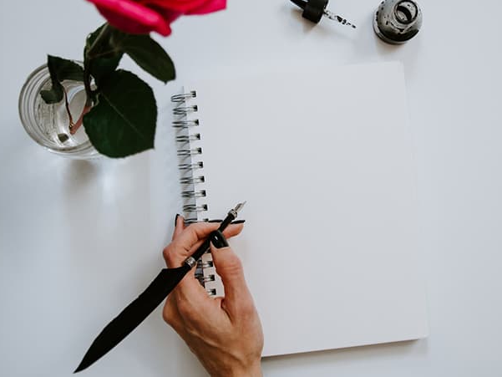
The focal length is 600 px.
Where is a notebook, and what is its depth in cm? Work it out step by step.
Pixel: (310, 198)
Opposite edges: (255, 73), (372, 341)
Size in pixels = sqrt((372 - 255)^2 + (341 - 73)^2) = 292 px
True size ≈ 24.2 cm
Depth = focal length * true size / size in pixels = 600 * 24.2 / 292 = 49.7 cm
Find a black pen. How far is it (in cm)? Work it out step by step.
Pixel: (215, 236)
Opposite edges: (189, 265), (245, 201)
Size in pixels = sqrt((245 - 189)^2 + (265 - 201)^2) = 85 px
True size ≈ 6.6 cm
Depth = focal length * true size / size in pixels = 600 * 6.6 / 85 = 46.6 cm
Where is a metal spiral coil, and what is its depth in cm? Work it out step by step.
Pixel: (190, 172)
Opposite edges: (181, 94), (208, 294)
Size in pixels = sqrt((208 - 181)^2 + (294 - 94)^2) = 202 px
True size ≈ 16.7 cm
Depth = focal length * true size / size in pixels = 600 * 16.7 / 202 = 49.6 cm
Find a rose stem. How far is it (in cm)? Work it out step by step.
Pixel: (88, 78)
Opposite edges: (72, 135), (106, 22)
Size in pixels = sqrt((106 - 72)^2 + (135 - 22)^2) = 118 px
True size ≈ 7.1 cm
Depth = focal length * true size / size in pixels = 600 * 7.1 / 118 = 36.1 cm
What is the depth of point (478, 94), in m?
0.53
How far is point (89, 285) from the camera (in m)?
0.49
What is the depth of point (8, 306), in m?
0.49
